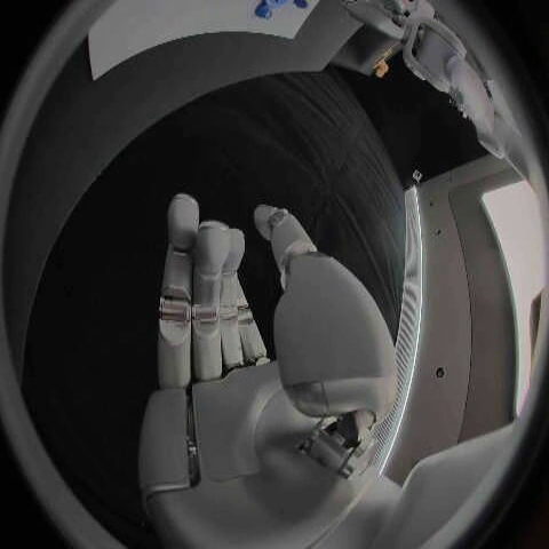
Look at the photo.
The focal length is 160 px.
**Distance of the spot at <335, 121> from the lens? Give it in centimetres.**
112.7 centimetres

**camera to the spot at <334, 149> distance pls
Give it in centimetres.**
106.9 centimetres

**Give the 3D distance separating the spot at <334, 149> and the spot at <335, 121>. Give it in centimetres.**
34.7 centimetres

